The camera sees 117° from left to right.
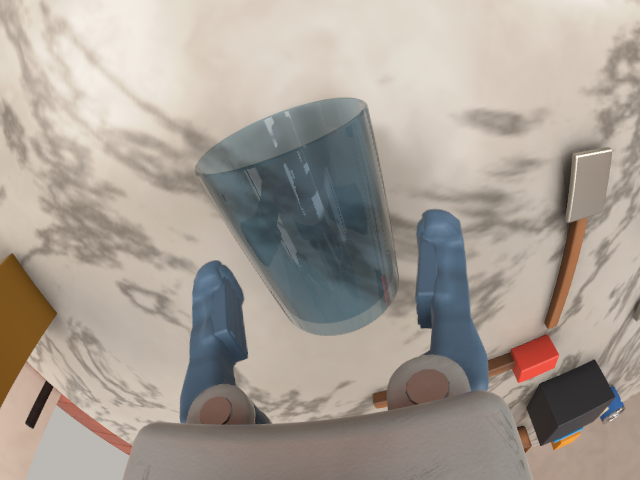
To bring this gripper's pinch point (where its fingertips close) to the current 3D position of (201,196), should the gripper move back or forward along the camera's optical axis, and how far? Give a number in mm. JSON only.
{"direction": "forward", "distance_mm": 49}

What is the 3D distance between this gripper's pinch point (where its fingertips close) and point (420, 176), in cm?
8.1

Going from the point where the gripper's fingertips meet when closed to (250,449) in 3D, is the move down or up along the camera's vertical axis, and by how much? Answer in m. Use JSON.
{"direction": "down", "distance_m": 0.027}

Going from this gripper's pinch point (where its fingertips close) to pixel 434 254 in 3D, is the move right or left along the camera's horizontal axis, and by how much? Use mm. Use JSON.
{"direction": "right", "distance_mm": 34}

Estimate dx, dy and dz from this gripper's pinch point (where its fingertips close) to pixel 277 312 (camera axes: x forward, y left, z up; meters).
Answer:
(0.101, 0.032, -0.046)

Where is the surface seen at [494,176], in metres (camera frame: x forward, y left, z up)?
(0.164, -0.103, 0.038)

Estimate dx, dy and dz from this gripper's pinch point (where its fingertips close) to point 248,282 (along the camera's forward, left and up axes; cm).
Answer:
(8.5, 5.0, -2.2)

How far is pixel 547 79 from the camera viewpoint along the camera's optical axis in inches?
5.06

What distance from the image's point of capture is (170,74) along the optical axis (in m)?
0.13

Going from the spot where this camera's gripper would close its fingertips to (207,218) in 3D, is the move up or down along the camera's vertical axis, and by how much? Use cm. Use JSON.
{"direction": "up", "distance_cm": 2.0}

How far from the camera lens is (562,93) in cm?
13.2

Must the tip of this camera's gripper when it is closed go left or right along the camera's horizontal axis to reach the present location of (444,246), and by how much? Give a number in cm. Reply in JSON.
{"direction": "right", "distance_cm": 3.8}

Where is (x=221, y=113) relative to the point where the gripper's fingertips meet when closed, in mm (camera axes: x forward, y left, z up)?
(23, 52, 72)

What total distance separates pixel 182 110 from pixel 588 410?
0.51 meters

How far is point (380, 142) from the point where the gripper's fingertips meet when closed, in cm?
7.2

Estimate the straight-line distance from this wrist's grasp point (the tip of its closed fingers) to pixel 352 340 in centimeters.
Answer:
14.2

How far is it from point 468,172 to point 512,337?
18.5 cm

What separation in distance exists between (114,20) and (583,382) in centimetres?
57.4

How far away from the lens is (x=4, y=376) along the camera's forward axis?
6.05 inches

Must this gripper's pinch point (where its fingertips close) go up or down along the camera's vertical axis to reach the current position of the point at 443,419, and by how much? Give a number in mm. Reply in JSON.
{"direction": "down", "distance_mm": 20}
